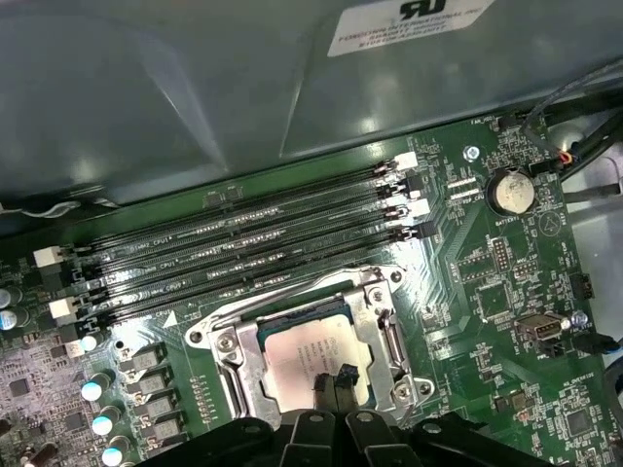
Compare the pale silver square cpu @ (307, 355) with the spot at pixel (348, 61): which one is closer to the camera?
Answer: the spot at pixel (348, 61)
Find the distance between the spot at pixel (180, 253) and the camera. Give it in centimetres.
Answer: 16.8 centimetres
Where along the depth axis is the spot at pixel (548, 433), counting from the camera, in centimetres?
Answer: 19.4 centimetres
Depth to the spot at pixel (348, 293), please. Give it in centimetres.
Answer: 17.3 centimetres
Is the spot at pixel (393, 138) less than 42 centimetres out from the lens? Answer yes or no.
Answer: yes
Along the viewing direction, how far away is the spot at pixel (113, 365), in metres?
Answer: 0.166 metres
